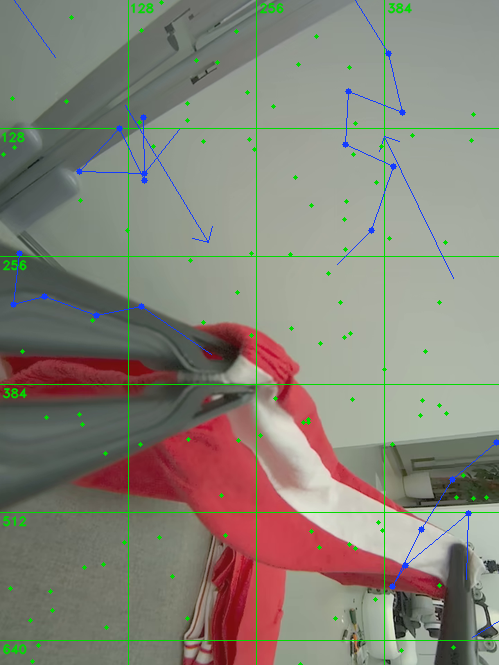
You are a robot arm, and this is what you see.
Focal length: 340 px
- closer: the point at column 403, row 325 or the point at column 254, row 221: the point at column 254, row 221
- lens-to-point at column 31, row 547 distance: 22 cm
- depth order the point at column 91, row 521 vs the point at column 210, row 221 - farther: the point at column 210, row 221
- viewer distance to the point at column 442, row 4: 35 cm
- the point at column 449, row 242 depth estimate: 52 cm
